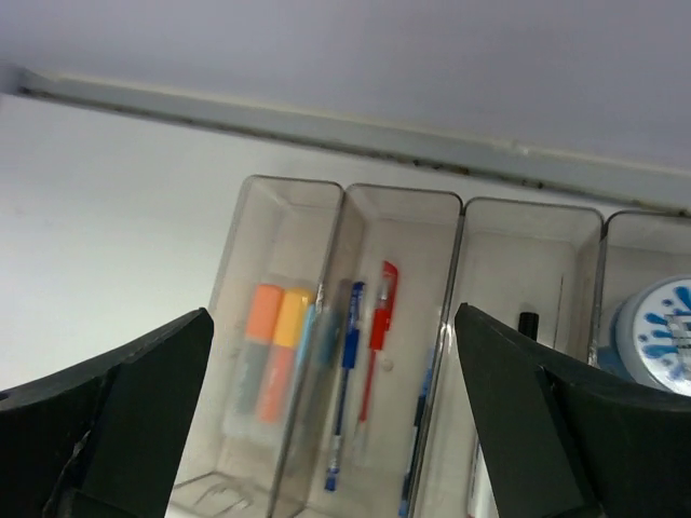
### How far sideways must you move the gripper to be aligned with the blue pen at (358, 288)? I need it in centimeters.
Right: 1.4 cm.

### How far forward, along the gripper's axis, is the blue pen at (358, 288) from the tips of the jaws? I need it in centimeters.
Approx. 11.1 cm.

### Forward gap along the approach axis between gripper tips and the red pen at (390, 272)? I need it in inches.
Approx. 4.7 in.

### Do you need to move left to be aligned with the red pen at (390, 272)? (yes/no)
No.

